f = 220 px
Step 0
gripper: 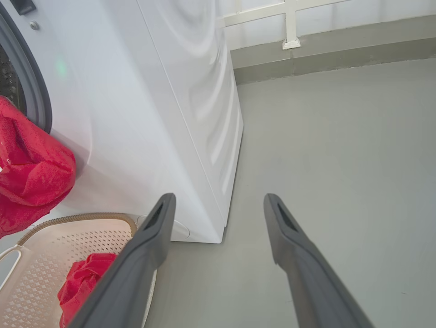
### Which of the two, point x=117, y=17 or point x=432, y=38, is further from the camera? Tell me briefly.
My answer is point x=432, y=38.

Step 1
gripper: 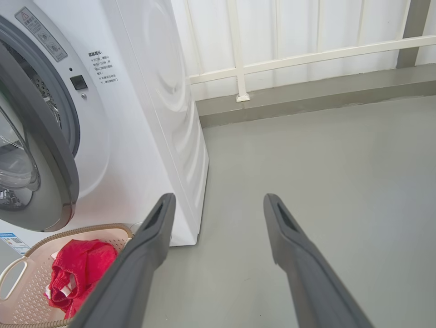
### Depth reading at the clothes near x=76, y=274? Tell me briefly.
Roughly 0.478 metres from the viewpoint.

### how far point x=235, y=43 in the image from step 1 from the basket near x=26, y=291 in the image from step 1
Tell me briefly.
Around 1.358 metres.

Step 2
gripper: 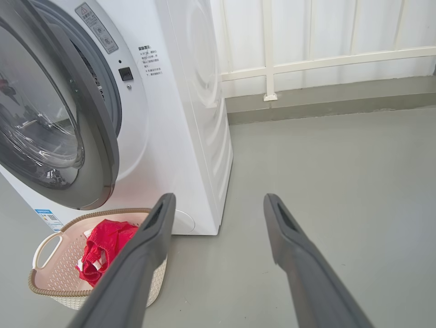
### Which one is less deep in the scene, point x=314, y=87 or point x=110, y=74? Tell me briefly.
Point x=110, y=74 is nearer the lens.

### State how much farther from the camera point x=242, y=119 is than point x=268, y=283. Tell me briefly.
By about 0.818 metres.

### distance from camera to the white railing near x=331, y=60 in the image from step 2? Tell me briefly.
It's 1.269 metres away.

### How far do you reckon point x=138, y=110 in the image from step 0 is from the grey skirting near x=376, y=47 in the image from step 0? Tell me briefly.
Just about 1.057 metres.

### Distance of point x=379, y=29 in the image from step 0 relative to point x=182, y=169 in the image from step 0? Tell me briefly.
~1.197 metres

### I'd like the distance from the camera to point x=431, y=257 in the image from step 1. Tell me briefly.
Its depth is about 0.511 metres.

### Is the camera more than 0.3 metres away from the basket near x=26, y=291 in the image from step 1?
Yes.

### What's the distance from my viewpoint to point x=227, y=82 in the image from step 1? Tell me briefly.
That's 1.426 metres.

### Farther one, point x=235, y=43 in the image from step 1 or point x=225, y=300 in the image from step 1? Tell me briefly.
Farther: point x=235, y=43 in the image from step 1

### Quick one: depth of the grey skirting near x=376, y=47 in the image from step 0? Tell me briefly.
0.929 metres or so.

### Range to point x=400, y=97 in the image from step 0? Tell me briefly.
Around 0.767 metres.

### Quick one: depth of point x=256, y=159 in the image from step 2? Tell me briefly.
I'd estimate 1.036 metres.

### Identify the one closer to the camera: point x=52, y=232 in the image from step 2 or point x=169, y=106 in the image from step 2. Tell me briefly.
Point x=169, y=106 in the image from step 2 is closest.

